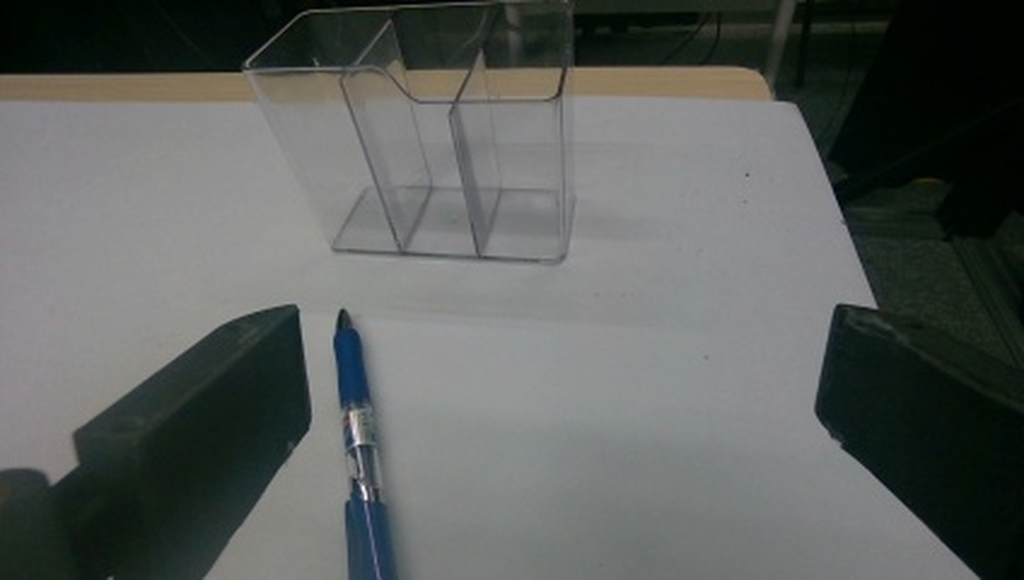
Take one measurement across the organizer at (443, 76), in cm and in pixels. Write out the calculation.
True span ≈ 12.6 cm
Edges: (277, 135), (569, 131)
Apparent span = √((569 - 277)² + (135 - 131)²) = 292 px
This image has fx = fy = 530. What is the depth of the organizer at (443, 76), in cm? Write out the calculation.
Depth = focal length × true span / apparent span = 530 × 12.6 / 292 = 22.9 cm
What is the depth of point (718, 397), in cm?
20.1
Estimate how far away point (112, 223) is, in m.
0.324
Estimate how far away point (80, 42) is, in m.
1.286
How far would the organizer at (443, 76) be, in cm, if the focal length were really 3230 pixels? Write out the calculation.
Depth = focal length × true span / apparent span = 3230 × 12.6 / 292 = 139.4 cm
